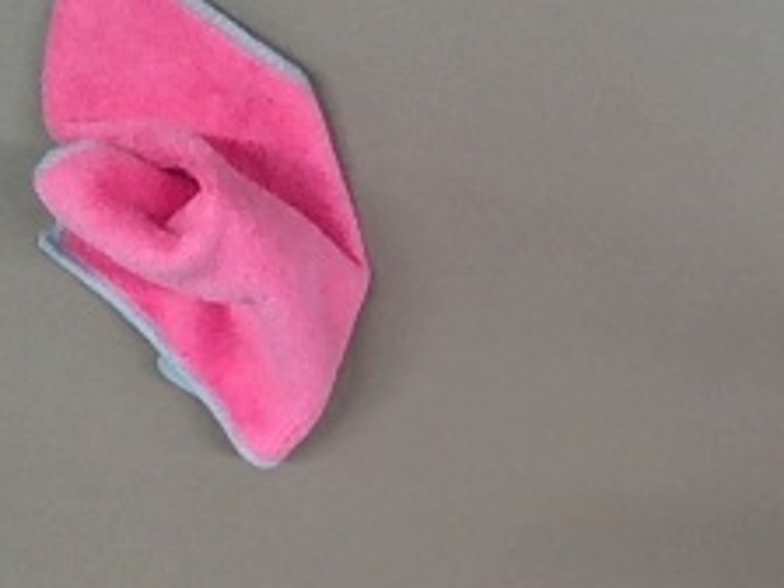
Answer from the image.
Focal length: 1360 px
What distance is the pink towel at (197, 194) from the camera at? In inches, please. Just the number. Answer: 18.0
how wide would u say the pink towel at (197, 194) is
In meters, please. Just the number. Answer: 0.160
